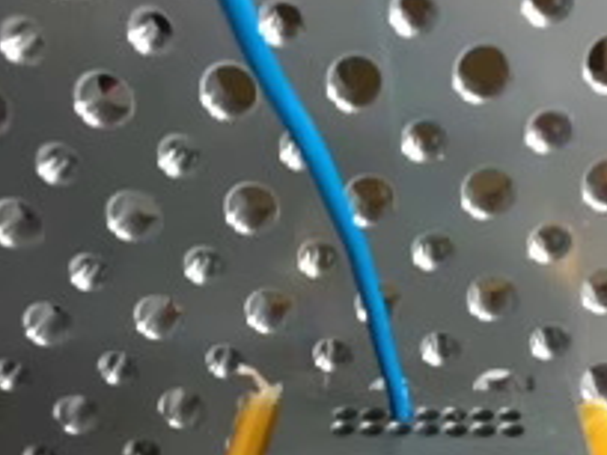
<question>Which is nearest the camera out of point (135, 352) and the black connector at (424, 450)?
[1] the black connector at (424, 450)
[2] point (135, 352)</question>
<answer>[1]</answer>
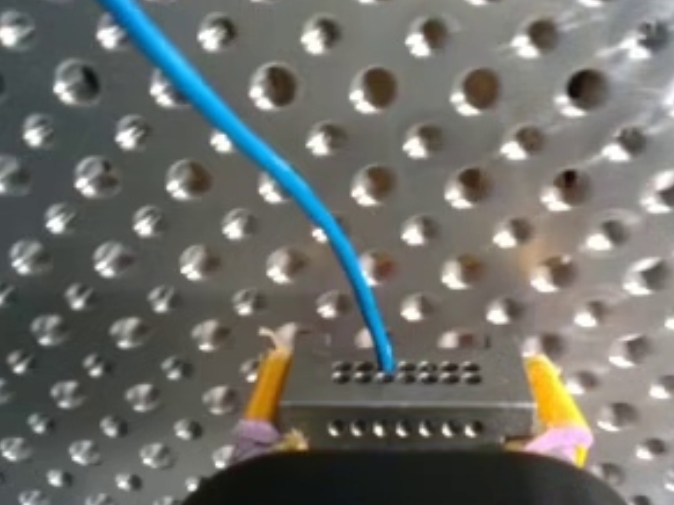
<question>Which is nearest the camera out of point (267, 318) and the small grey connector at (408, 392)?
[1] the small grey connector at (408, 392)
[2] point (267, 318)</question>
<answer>[1]</answer>
